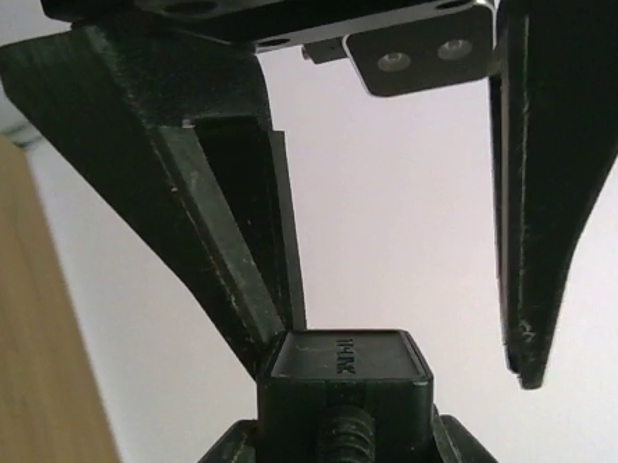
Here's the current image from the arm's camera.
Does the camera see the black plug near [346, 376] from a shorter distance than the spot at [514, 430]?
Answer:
yes
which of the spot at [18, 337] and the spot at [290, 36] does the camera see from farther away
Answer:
the spot at [18, 337]
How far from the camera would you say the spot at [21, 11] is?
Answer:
~23.7 in
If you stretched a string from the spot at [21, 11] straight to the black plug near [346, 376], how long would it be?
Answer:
~25.8 in
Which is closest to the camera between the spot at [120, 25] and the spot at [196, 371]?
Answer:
the spot at [120, 25]
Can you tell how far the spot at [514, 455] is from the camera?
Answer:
~20.4 in
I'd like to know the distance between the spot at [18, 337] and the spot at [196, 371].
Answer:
~7.2 in
